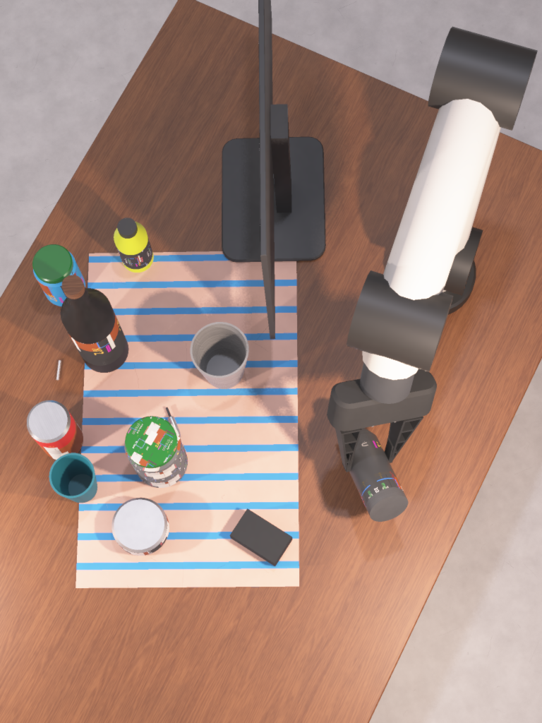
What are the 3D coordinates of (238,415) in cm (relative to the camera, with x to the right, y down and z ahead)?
(-5.2, 8.5, 214.2)

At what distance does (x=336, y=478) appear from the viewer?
2109mm

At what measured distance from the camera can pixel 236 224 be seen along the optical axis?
2.227m

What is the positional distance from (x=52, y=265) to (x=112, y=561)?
0.466 m

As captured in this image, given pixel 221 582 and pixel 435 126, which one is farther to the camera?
pixel 221 582

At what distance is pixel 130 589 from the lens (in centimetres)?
206.9

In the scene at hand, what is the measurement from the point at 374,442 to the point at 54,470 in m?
0.482

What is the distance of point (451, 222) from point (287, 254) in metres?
0.513

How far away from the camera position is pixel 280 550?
6.721 ft

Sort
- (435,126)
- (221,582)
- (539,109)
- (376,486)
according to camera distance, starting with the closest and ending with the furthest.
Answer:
(435,126) → (376,486) → (221,582) → (539,109)

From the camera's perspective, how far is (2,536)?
82.67 inches

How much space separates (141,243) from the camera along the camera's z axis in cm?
213.0

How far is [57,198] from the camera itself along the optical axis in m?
2.948

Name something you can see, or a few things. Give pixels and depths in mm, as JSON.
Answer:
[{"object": "can", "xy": [54, 428], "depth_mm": 2019}, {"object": "jar", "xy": [156, 451], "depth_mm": 1983}]

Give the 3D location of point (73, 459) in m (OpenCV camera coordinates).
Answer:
(-0.300, 0.148, 2.056)

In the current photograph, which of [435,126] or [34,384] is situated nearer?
[435,126]

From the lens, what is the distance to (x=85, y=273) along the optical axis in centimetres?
222.4

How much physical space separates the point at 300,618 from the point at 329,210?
669mm
